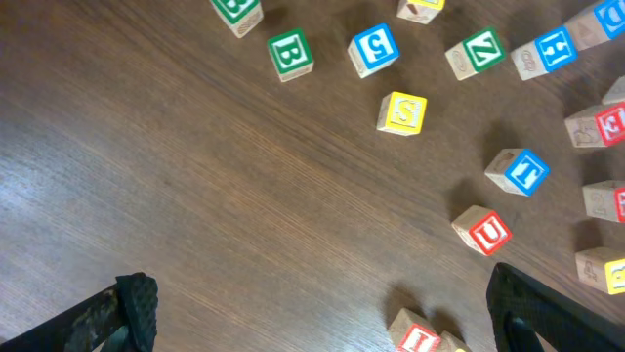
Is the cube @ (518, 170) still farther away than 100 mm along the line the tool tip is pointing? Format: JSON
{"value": true}

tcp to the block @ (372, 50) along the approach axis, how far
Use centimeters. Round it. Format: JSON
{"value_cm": 21}

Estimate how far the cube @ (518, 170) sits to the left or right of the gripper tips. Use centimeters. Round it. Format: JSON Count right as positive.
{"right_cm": 18}

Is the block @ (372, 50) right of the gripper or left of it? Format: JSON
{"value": "right"}

